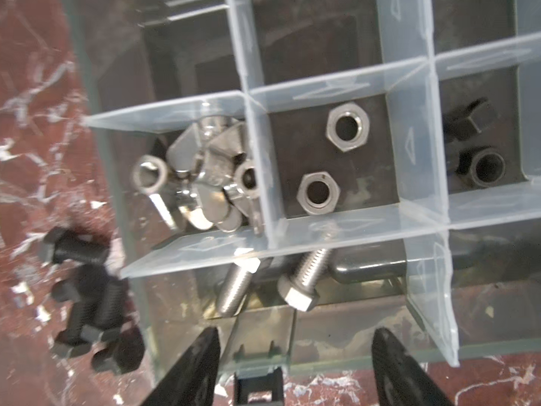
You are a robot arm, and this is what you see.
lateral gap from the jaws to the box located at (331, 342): 2.0 centimetres right
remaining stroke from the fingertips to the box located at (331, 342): 3.1 centimetres
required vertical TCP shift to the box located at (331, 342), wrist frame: 4.7 centimetres down
